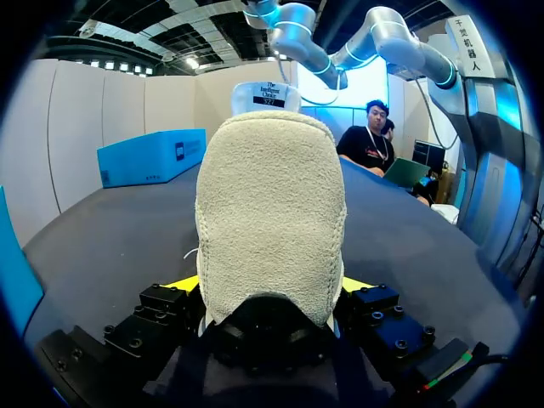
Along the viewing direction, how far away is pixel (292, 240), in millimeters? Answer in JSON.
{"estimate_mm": 61}
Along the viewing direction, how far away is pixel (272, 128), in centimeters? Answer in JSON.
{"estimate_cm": 6.0}
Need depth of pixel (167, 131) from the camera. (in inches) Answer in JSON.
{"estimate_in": 15.7}
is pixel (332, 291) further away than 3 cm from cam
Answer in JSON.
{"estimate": true}
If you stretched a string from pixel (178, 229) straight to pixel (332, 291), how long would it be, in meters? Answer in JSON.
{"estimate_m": 0.217}
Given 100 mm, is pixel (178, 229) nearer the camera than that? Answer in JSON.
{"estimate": false}
